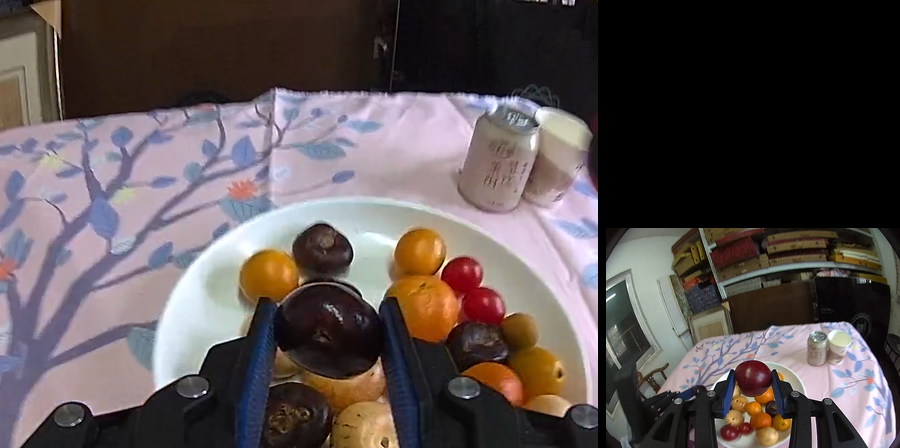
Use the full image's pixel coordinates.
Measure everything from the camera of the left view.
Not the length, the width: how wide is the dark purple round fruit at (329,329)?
3.1 cm
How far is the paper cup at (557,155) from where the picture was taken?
34.4 cm
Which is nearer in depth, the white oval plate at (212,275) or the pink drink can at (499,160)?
The white oval plate
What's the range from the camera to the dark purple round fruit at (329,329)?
10.4 cm
